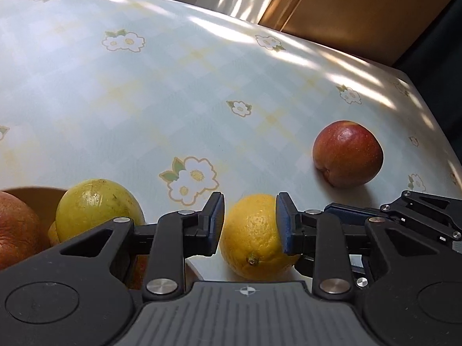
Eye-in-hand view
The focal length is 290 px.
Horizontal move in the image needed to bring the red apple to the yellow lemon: left.
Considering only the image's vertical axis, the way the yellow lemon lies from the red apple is down.
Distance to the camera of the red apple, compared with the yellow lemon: farther.
